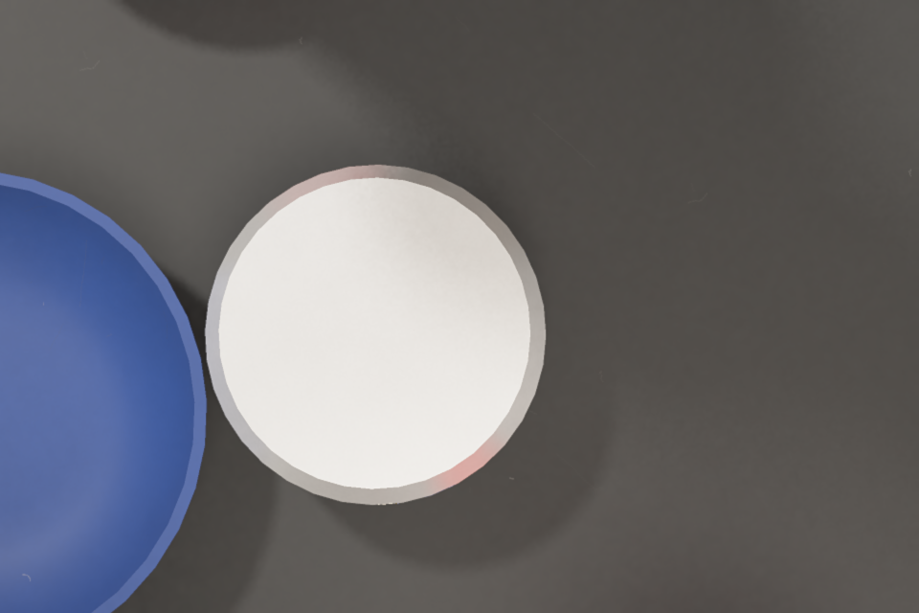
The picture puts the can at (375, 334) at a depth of 38.3cm.
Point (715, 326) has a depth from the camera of 41.8cm.
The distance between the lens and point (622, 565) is 41.2cm.
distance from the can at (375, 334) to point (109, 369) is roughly 7.9cm
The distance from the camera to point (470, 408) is 38.1cm.
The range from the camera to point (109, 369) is 41.2cm.
